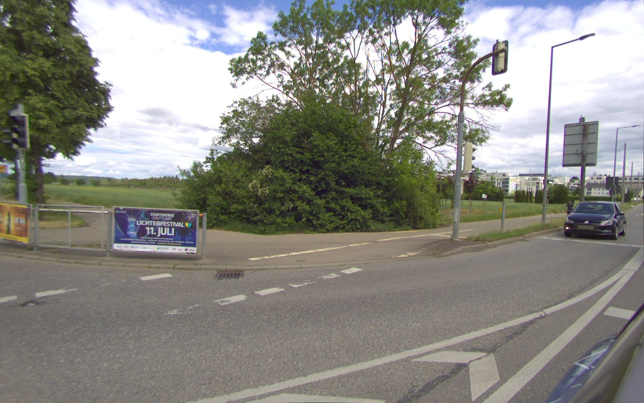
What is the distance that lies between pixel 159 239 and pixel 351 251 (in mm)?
4559

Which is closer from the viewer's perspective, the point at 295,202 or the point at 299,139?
the point at 295,202

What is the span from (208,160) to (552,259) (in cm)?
1328

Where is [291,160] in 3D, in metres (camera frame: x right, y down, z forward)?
(-1.08, -1.47, 13.65)

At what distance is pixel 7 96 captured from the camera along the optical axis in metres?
12.5

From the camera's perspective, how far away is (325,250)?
8.84 m

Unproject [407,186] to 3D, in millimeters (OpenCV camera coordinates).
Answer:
(4416, -524, 16381)

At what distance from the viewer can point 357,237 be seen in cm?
1161

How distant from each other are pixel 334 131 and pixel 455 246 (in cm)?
783

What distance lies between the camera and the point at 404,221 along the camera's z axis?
55.3 ft

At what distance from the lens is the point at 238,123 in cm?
1439

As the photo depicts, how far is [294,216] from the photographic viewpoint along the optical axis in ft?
44.5

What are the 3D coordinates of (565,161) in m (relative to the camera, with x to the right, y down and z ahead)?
(21.02, -2.94, 28.26)

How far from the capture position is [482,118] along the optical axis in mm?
17109

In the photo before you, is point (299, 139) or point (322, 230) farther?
point (299, 139)

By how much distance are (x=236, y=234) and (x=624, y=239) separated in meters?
14.2

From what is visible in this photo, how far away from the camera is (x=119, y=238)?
23.4ft

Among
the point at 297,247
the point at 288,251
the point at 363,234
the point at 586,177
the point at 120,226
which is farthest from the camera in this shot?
the point at 586,177

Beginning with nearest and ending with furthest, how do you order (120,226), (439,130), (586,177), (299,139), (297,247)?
(120,226)
(297,247)
(299,139)
(439,130)
(586,177)

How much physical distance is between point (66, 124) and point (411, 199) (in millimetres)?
15848

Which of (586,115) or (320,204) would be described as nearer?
(320,204)

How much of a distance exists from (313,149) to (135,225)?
305 inches

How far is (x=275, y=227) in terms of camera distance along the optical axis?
13.1 meters
